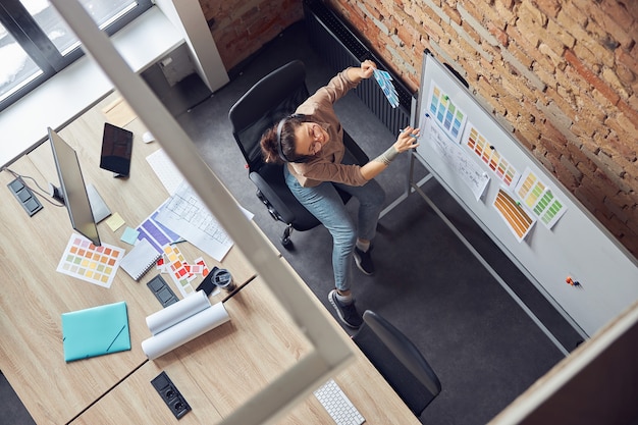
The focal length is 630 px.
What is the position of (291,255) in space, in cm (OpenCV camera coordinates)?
(-15, 24, 359)

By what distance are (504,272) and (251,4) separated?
6.99 feet

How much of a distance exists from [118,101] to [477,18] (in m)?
1.72

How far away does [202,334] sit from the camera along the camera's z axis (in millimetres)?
2602

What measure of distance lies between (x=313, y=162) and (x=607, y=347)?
206 cm

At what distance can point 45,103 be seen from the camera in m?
3.56

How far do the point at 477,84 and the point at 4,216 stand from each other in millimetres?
2219

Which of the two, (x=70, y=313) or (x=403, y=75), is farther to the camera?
(x=403, y=75)

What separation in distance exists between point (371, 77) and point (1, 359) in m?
2.29

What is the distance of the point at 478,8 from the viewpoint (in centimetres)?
235

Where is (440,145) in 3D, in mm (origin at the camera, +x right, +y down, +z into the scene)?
(563, -311, 2908)

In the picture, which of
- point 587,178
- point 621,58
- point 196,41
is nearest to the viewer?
point 621,58

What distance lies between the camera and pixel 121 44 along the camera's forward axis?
367 cm

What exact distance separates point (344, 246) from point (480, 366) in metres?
0.96

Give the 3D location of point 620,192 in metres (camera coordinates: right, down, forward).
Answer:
(1.13, -0.08, 2.36)

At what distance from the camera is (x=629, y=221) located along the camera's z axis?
2439mm

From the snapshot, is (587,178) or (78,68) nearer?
(587,178)

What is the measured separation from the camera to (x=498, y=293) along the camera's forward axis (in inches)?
134

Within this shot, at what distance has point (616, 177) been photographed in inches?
91.6

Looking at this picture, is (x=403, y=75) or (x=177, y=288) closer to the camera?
(x=177, y=288)

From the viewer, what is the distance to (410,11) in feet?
9.30

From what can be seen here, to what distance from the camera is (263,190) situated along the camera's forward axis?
297cm

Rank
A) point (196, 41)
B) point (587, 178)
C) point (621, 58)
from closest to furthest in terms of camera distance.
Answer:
point (621, 58) → point (587, 178) → point (196, 41)
